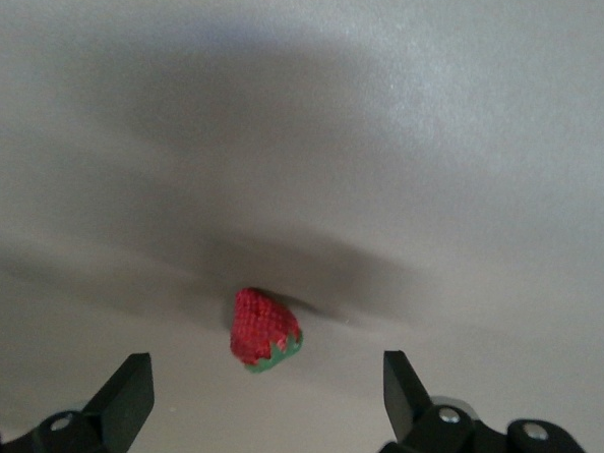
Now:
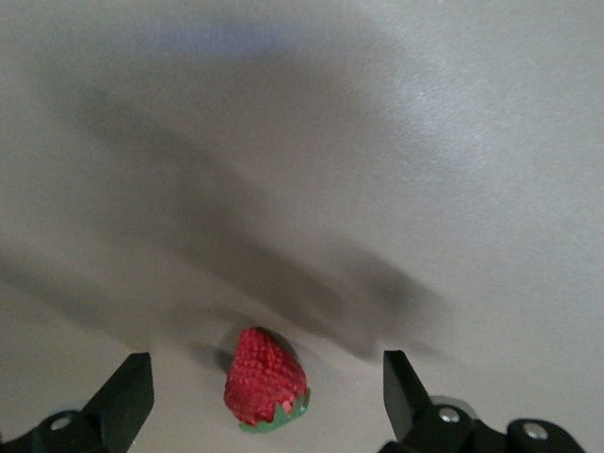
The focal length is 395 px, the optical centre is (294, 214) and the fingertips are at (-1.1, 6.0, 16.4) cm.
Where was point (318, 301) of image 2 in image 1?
[303, 269]
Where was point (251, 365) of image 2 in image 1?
[246, 316]
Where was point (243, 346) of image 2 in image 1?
[238, 304]
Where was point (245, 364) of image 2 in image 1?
[241, 317]
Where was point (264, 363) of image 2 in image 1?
[257, 313]
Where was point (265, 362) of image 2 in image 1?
[257, 312]
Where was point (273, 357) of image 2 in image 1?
[263, 307]
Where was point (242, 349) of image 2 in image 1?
[238, 306]
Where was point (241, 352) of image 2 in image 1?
[237, 308]
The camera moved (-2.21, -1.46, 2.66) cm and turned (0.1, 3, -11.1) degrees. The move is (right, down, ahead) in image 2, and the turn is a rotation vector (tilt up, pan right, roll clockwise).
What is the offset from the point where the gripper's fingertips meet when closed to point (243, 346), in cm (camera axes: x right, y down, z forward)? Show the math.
Same point in image 1: (238, 304)
Lens distortion: small
Without the rotation = (238, 304) rotated by (-0.1, -3, 11.1) degrees = (200, 291)
Parallax in y = 291 − 346 = -55 px
Pixels from centre = 291 − 214 = 77 px
Depth = (focal length × move down − pixels from centre × move ahead) / parallax = (395 × (-1.46) − 77 × 2.66) / (-55) = (-576.7 − 204.82) / (-55) = -781.52 / (-55) = 14.2 cm
Right of the camera = (x − centre x) × depth / focal length = (243 − 294) × 14.2 / 395 = -1.8 cm
Down from the camera = (y − centre y) × depth / focal length = (346 − 214) × 14.2 / 395 = 4.7 cm
From the fingertips = (right, down, depth) − fingertips = (-1.8, 4.7, 14.2) − (-1.1, 6.0, 16.4) = (-0.7, -1.3, -2.2) cm
Is that point where the fingertips would close? maybe
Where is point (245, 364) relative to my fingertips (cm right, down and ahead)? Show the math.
Same point in image 1: (241, 317)
Lens distortion: small
Without the rotation = (241, 317) rotated by (-0.1, -3, 11.1) degrees = (201, 304)
Parallax in y = 304 − 364 = -60 px
Pixels from centre = 304 − 214 = 90 px
Depth = (focal length × move down − pixels from centre × move ahead) / parallax = (395 × (-1.46) − 90 × 2.66) / (-60) = (-576.7 − 239.4) / (-60) = -816.1 / (-60) = 13.6 cm
Right of the camera = (x − centre x) × depth / focal length = (245 − 294) × 13.6 / 395 = -1.7 cm
Down from the camera = (y − centre y) × depth / focal length = (364 − 214) × 13.6 / 395 = 5.2 cm
From the fingertips = (right, down, depth) − fingertips = (-1.7, 5.2, 13.6) − (-1.1, 6.0, 16.4) = (-0.6, -0.8, -2.8) cm
Is that point where the fingertips would close? maybe
